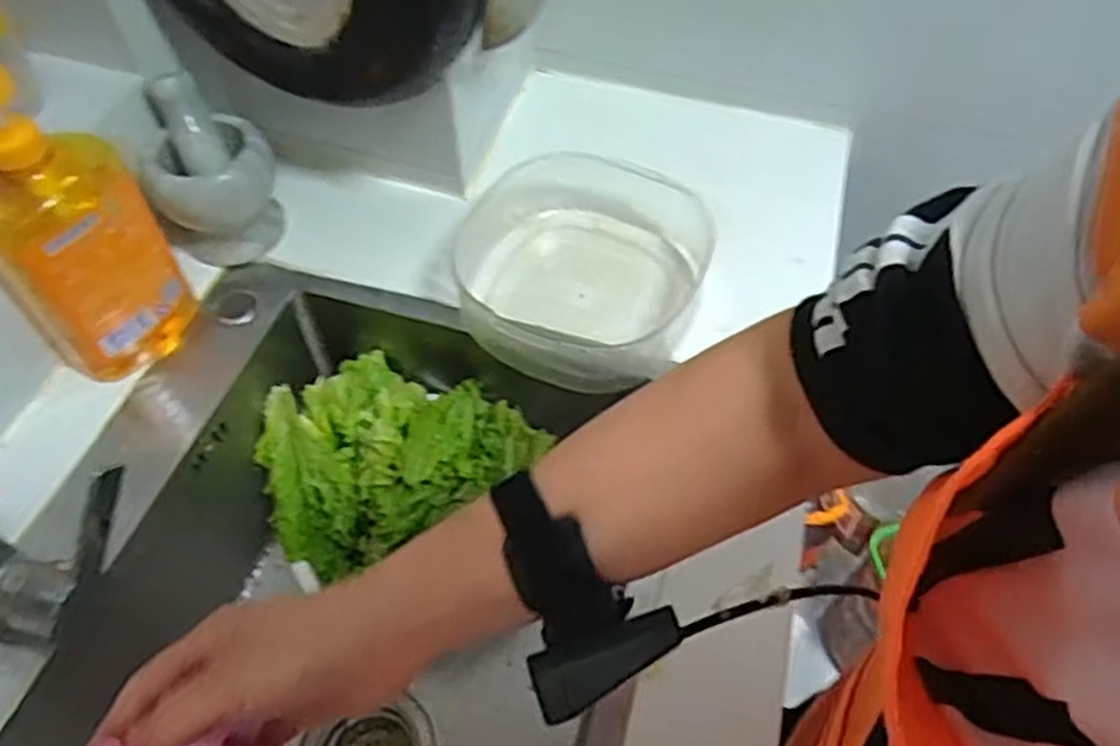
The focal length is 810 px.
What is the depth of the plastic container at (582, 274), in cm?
71.9
